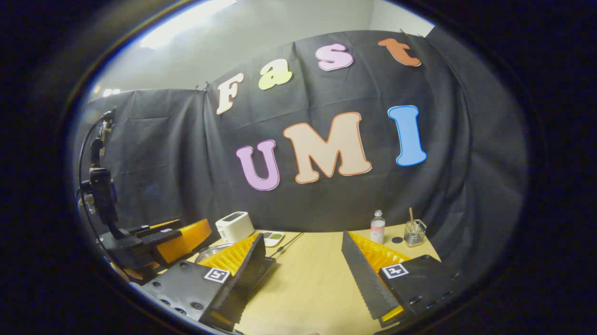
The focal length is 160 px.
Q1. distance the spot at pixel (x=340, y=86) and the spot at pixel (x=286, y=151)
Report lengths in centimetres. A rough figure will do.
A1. 46 cm.

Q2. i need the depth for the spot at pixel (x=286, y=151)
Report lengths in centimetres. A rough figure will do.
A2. 75 cm.

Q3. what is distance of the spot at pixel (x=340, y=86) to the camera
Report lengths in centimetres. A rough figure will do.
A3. 61 cm.

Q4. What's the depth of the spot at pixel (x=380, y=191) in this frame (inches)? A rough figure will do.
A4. 25 in.

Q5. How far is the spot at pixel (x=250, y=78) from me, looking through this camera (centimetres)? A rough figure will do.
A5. 76 cm.

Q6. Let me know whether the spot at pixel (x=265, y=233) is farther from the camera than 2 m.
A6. No.

